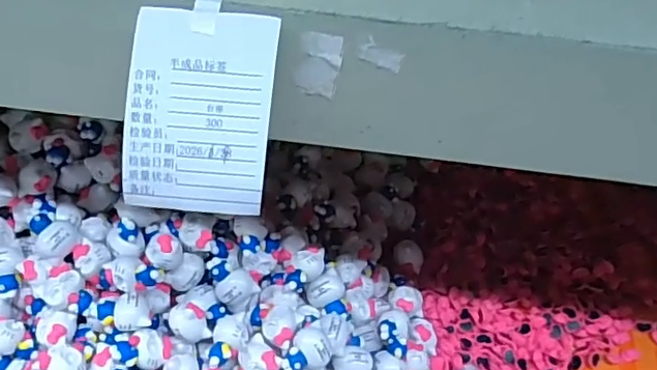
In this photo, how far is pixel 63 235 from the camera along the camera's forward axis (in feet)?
1.137

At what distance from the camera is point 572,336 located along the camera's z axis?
0.445 meters

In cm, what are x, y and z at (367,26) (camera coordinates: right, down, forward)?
(1.4, -5.8, 22.1)

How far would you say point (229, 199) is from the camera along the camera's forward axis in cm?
21.2

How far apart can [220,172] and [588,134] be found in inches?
5.69

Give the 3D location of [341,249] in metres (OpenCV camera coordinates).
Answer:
(0.009, 0.047, 0.433)

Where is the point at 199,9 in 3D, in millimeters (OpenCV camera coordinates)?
(-48, -64, 214)

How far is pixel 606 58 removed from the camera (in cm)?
22.4

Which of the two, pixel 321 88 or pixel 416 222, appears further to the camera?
pixel 416 222

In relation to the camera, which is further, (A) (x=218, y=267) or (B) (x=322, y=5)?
(A) (x=218, y=267)

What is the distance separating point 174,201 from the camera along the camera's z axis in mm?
214

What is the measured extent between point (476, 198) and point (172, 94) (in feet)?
1.247

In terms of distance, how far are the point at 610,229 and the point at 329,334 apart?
29.8cm

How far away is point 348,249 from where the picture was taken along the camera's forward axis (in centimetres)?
43.1

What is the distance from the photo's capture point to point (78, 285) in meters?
0.345

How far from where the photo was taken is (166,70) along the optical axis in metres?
0.208

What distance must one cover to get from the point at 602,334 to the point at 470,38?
0.313 meters

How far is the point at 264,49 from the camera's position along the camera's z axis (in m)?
0.214

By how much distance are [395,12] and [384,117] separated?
0.043m

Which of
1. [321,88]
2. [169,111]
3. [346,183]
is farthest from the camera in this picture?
[346,183]

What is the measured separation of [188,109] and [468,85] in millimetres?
107

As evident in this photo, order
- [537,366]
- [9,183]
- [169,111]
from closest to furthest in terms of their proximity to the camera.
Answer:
[169,111], [9,183], [537,366]

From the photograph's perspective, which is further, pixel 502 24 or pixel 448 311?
pixel 448 311
